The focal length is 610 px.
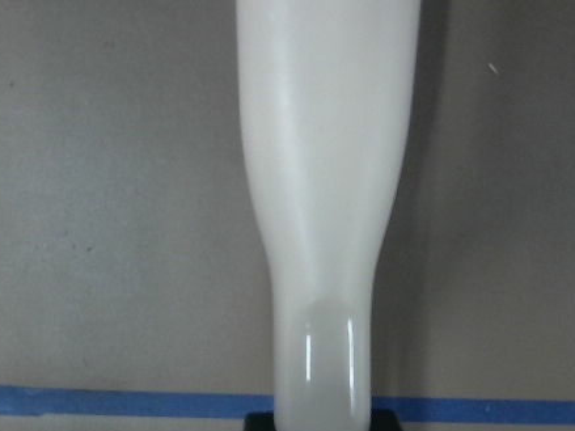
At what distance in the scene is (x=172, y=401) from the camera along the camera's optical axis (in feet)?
0.683

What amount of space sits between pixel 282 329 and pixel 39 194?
3.73 inches

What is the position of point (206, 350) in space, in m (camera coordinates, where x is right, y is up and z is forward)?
(-0.028, -0.046, 0.204)

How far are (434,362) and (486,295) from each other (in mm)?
29

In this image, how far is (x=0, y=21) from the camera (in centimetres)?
17.5

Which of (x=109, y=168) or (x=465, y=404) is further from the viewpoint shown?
(x=465, y=404)

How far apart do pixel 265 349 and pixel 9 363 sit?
0.282ft

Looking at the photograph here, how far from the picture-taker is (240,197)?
192 millimetres

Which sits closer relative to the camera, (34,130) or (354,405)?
(354,405)

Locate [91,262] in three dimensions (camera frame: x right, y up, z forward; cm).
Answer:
(-6.3, -1.5, 19.5)

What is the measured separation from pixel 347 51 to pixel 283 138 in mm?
23

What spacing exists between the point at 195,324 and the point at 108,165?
0.059 metres

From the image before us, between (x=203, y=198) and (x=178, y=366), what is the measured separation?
0.059 m

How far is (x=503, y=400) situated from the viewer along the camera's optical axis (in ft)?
0.704

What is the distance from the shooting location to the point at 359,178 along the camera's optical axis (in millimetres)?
134

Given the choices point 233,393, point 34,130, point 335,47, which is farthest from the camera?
point 233,393

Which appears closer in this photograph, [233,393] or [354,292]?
[354,292]

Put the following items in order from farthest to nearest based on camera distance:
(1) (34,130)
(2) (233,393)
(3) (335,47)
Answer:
(2) (233,393) > (1) (34,130) > (3) (335,47)

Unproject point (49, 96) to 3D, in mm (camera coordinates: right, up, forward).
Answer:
(-71, 36, 181)

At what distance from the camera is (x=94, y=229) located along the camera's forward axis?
0.630ft

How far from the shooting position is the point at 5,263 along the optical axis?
0.193 meters

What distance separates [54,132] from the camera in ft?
0.604

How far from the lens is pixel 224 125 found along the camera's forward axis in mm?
186
